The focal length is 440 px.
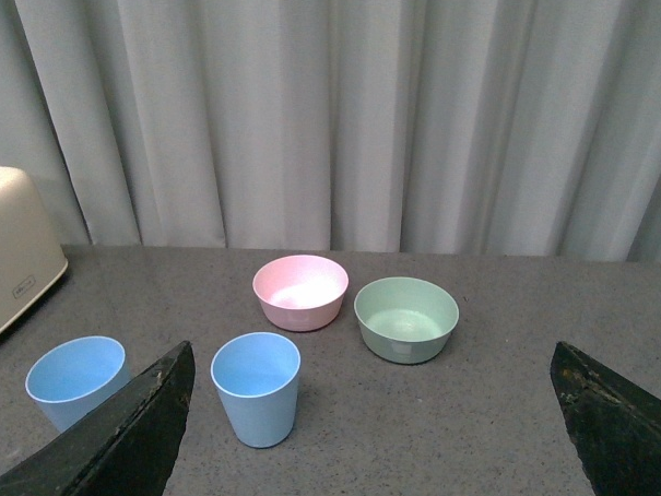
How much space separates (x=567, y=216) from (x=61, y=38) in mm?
757

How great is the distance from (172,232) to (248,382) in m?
0.364

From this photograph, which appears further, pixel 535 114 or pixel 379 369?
pixel 535 114

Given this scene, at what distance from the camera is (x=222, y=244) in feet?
2.355

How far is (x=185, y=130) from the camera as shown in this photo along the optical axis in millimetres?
596

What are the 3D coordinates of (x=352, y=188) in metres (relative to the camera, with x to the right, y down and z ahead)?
(0.034, -0.092, 0.674)

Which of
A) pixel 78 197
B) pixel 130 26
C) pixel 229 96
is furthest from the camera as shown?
pixel 78 197

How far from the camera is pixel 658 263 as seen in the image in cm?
67.3

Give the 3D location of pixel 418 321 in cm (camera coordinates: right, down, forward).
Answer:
(10.9, 9.1, 53.7)

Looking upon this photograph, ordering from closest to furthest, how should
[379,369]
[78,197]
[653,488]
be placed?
[653,488] < [379,369] < [78,197]

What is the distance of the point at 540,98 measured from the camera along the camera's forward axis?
1.993 ft

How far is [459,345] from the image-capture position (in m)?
0.507

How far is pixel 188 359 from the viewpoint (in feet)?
0.313

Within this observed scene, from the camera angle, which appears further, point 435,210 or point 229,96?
point 435,210

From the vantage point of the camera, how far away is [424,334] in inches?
20.44

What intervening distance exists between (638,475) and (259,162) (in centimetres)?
60.6

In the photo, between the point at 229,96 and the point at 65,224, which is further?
the point at 65,224

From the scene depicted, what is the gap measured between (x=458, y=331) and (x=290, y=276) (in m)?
0.230

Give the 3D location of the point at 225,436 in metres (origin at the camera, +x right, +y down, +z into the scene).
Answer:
(-0.097, 0.175, 0.399)

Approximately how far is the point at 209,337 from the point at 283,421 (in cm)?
18.6

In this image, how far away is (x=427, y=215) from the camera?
0.706 metres

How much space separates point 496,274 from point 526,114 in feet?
0.776

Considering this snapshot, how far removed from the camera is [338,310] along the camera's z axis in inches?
21.11
